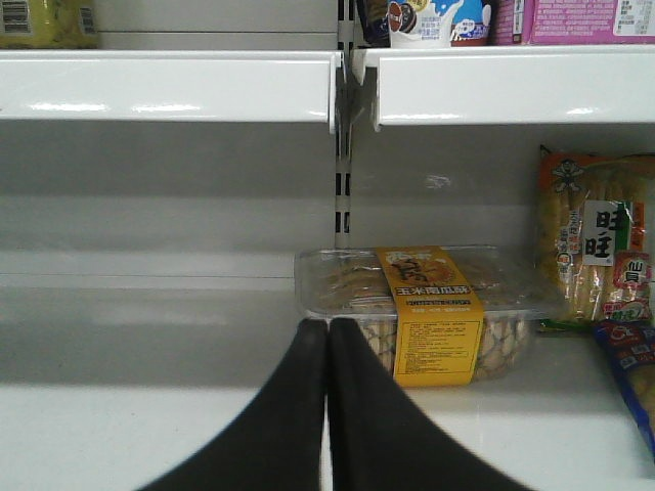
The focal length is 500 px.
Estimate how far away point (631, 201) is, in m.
0.54
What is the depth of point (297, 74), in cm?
23.0
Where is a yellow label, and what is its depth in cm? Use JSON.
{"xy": [440, 309], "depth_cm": 42.3}
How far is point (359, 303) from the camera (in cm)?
44.0
